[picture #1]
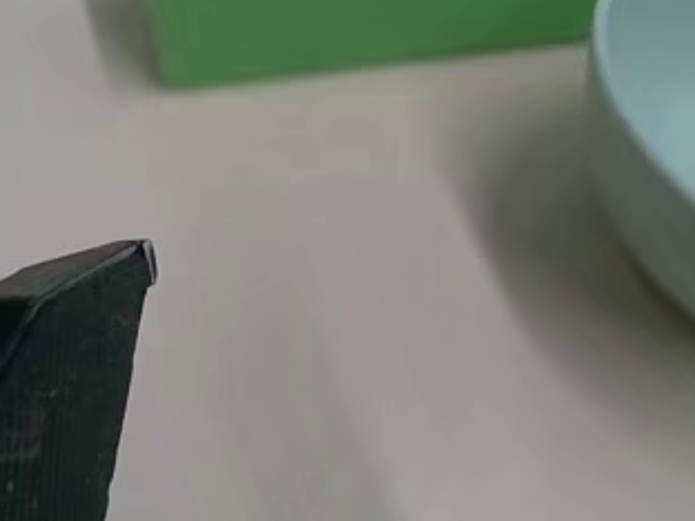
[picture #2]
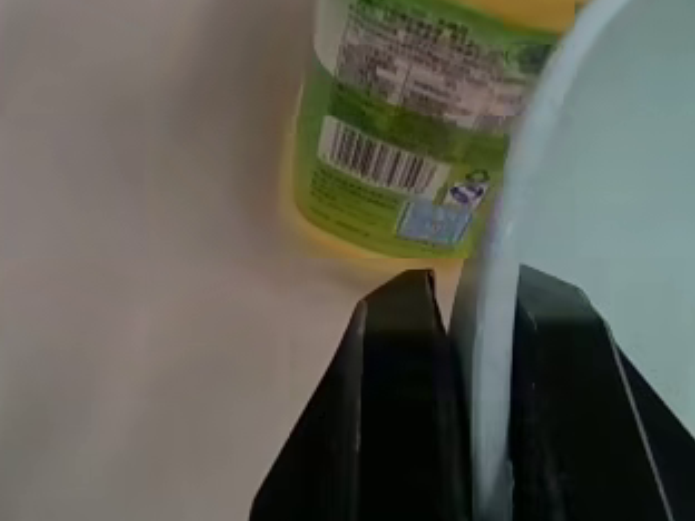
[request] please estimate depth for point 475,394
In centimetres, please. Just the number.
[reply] 7.0
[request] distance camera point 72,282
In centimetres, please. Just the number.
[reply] 21.2
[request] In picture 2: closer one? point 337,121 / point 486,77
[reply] point 486,77
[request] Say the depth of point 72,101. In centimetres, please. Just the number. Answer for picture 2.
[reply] 22.9
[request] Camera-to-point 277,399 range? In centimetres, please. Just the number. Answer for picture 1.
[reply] 19.5
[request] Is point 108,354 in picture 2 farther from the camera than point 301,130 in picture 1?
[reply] No.
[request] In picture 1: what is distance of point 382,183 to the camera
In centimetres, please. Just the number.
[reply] 23.7
